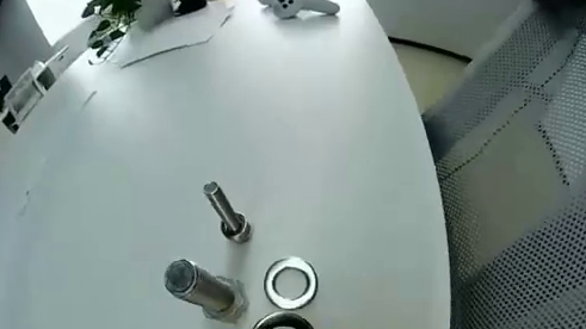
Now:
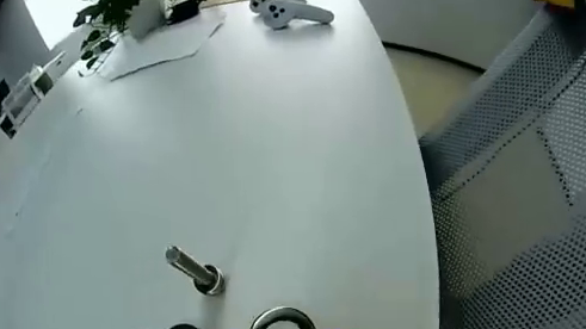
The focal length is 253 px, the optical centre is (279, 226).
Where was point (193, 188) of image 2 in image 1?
[217, 155]
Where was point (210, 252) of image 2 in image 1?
[236, 208]
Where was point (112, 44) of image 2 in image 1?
[122, 34]
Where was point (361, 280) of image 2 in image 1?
[376, 230]
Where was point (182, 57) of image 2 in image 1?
[194, 44]
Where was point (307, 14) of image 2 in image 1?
[314, 6]
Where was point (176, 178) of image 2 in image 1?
[199, 146]
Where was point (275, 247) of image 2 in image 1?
[297, 202]
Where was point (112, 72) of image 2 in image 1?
[123, 59]
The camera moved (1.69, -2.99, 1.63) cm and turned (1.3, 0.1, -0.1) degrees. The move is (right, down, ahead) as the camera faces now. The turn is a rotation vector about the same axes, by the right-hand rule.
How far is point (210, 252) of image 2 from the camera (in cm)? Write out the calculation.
Match in image 1: (236, 208)
Lens distortion: small
With the camera's turn undone = (236, 208) rotated by (-1.3, -0.1, 0.1) degrees = (236, 214)
Shift in y = 214 - 252 = -38 px
Pixels from centre = 214 - 226 = -12 px
Depth = (focal length × move down - pixels from centre × move ahead) / shift = (253 × (-2.99) - (-12) × 1.63) / (-38) = (-756.47 - (-19.56)) / (-38) = -736.91 / (-38) = 19.4 cm
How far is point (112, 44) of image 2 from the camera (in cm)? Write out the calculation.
Match in image 1: (122, 34)
Lens distortion: too large to triangulate
Estimated depth ≈ 42.3 cm
